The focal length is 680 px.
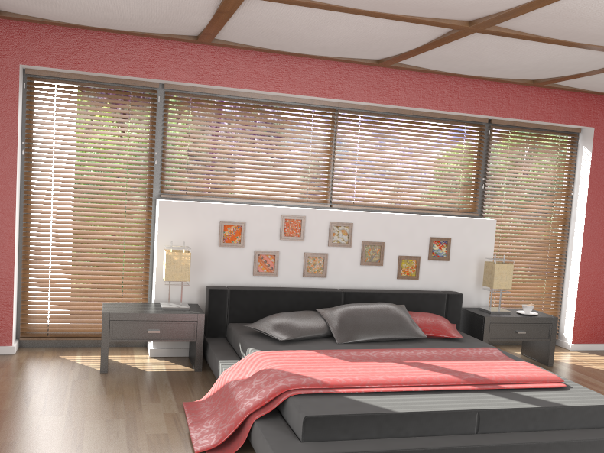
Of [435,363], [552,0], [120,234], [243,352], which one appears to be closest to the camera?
[552,0]

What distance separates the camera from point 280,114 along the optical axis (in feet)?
18.4

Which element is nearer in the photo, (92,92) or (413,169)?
(92,92)

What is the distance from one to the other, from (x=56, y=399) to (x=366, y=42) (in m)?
2.95

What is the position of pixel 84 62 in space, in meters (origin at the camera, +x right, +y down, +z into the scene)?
(-1.58, -1.19, 5.01)

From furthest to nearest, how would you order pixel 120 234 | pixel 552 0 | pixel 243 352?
pixel 120 234, pixel 243 352, pixel 552 0

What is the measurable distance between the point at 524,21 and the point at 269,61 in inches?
86.3

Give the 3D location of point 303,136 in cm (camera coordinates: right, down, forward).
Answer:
(1, -75, 569)

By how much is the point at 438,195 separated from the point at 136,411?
3346 millimetres

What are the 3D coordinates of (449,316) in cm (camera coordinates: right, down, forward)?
(124, 76, 566)

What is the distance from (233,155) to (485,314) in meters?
2.46

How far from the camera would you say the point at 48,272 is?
521cm

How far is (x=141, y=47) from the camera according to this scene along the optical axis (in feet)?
16.8

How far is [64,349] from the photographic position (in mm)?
5241

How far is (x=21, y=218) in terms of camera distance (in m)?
5.17

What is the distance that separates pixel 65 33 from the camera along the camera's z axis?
4.96 metres

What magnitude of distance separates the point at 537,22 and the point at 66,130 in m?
3.41

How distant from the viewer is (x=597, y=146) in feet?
20.6

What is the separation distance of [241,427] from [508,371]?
5.38 feet

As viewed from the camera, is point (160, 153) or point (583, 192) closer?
point (160, 153)

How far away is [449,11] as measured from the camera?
12.0 feet

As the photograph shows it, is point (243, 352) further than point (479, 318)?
No

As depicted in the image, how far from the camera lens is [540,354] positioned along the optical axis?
18.9 feet
